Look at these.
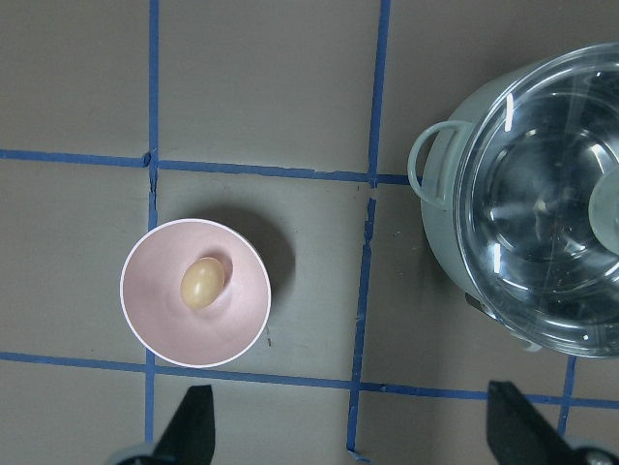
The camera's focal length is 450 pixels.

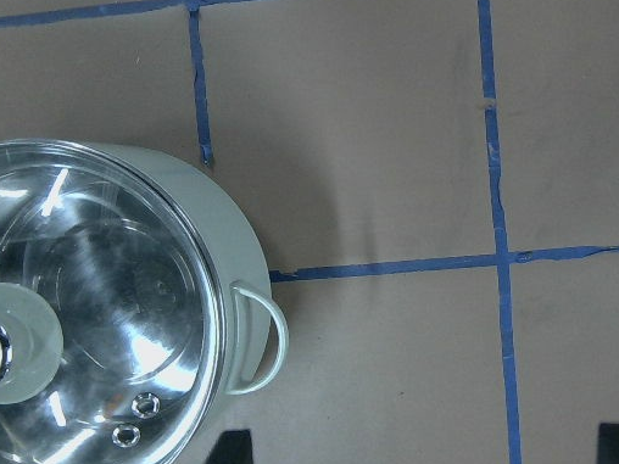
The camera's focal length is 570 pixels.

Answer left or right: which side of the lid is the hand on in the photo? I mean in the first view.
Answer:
Left
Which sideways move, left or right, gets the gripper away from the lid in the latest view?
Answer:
Right
